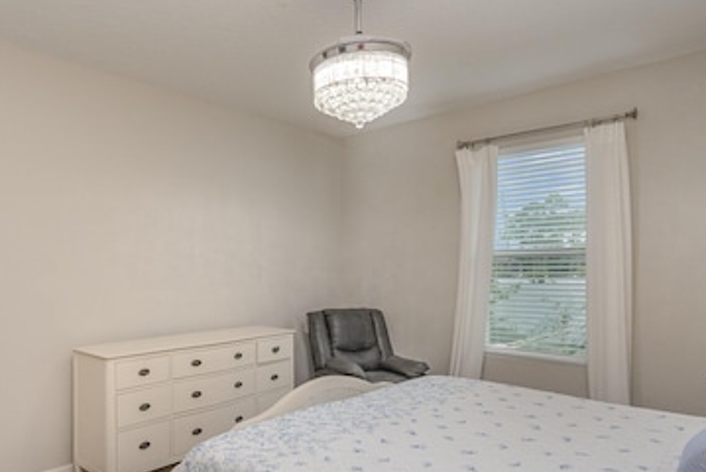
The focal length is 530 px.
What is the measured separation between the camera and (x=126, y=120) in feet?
11.5

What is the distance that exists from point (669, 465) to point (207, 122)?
3.50 m

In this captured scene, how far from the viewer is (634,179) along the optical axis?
400 centimetres

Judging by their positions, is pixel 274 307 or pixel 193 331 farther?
pixel 274 307

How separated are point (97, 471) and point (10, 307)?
110cm

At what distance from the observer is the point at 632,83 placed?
4031 millimetres

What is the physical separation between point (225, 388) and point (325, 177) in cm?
248

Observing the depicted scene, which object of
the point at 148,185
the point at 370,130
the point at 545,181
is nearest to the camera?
the point at 148,185

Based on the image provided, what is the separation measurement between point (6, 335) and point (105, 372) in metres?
0.64

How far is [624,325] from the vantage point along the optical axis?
3899 mm

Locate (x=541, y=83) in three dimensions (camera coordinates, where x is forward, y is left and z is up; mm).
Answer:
(4236, -1301, 1093)

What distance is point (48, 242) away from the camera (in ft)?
9.79

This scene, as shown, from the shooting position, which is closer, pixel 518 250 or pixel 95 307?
pixel 95 307

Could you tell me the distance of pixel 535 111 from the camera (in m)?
4.39

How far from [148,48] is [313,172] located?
7.66 ft

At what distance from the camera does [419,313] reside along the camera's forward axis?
4837 mm

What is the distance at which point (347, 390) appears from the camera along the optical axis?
2845mm

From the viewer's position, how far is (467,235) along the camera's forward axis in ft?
14.7

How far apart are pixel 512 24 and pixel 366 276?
2656mm

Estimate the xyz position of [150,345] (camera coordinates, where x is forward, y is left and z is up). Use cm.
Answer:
(324, 133, -72)

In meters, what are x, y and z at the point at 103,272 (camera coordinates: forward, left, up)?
(3.30, 1.69, -0.24)

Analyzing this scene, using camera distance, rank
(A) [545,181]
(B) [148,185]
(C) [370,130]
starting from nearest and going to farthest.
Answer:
(B) [148,185]
(A) [545,181]
(C) [370,130]
